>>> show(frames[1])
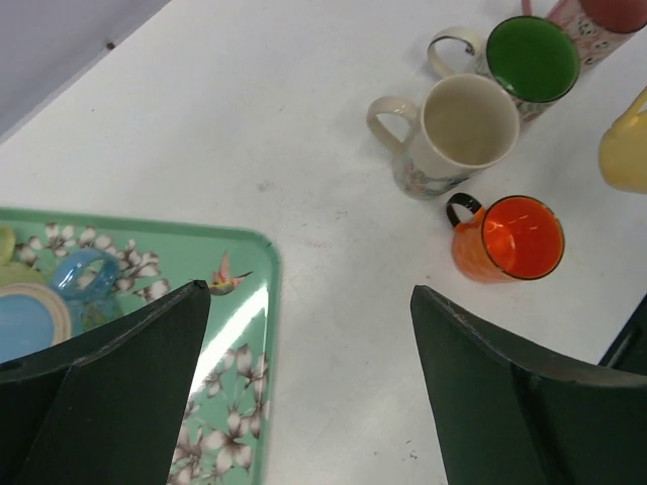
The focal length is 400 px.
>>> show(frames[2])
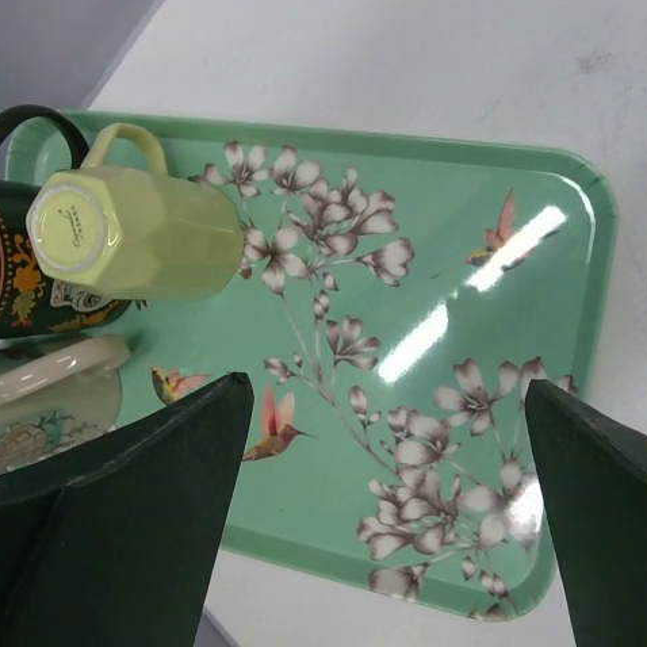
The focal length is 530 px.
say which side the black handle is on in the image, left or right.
Left
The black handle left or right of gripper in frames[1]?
Right
